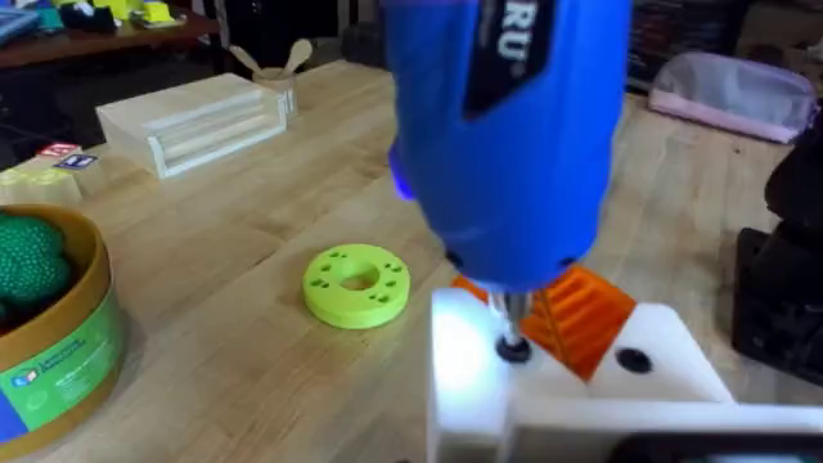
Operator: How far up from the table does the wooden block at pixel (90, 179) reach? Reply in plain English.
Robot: Its top is 0.9 inches up.
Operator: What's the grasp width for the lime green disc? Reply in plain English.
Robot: I'd say 3.5 inches.
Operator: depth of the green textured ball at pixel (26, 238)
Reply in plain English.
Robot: The depth is 11.3 inches.
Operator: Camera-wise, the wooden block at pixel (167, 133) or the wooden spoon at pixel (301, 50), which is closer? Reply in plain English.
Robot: The wooden block.
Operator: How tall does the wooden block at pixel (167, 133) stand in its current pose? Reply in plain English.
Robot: I'd say 2.0 inches.
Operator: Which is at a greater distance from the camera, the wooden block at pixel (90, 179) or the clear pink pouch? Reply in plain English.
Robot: The more distant is the clear pink pouch.
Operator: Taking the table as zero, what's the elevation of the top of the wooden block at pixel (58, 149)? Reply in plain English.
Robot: Its top is 1.2 inches up.
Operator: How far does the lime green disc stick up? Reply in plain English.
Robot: I'd say 0.9 inches.
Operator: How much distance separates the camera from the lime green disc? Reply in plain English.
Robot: Around 16.0 inches.
